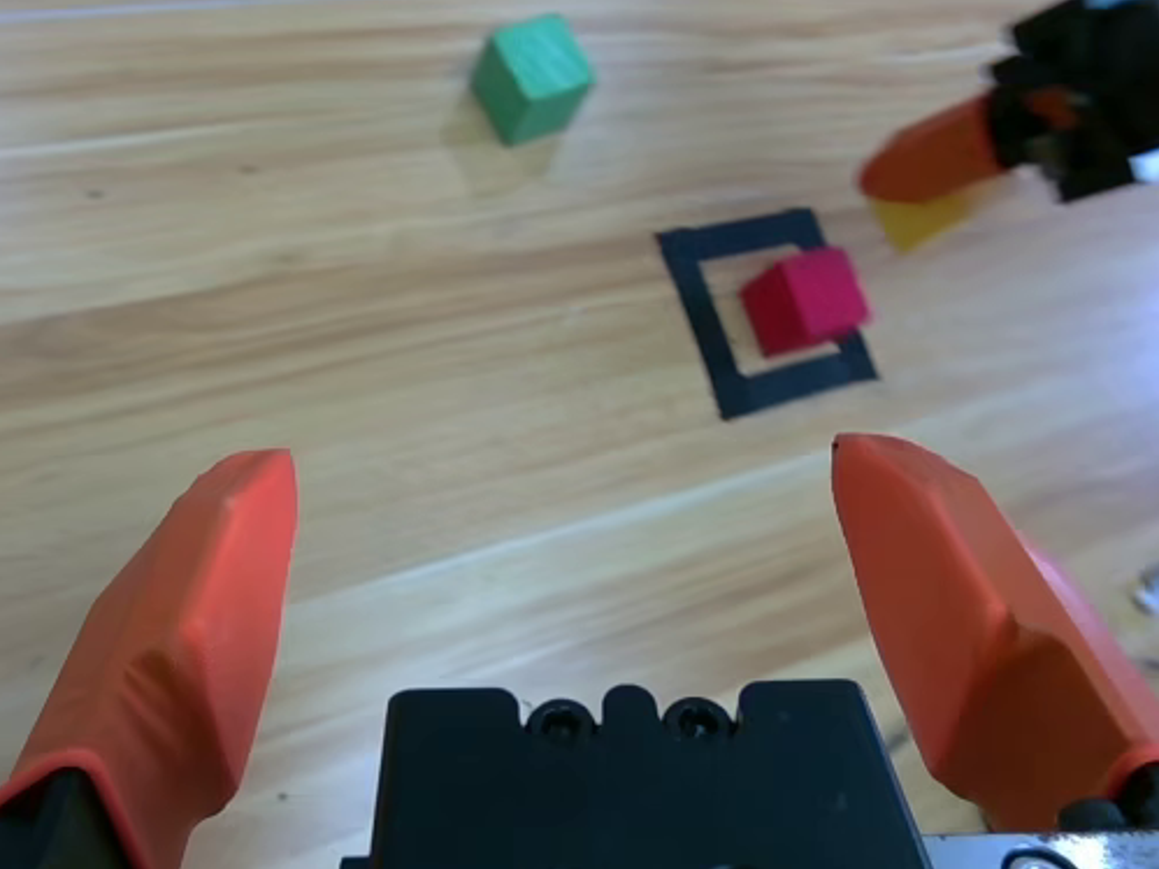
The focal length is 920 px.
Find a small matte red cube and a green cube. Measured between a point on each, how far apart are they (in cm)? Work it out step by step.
Small matte red cube: at (804, 303), depth ~ 43.2 cm
Green cube: at (530, 80), depth ~ 42.1 cm
Gap in the image plane ~ 16.5 cm
Depth gap = 43.2 - 42.1 = 1.1 cm
Straight-line distance = sqrt(gap in the image plane**2 + depth gap**2) = sqrt(16.5**2 + 1.1**2) = 16.5 cm
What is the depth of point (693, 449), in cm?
44.0
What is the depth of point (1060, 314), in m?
0.53
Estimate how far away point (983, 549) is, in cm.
10.2
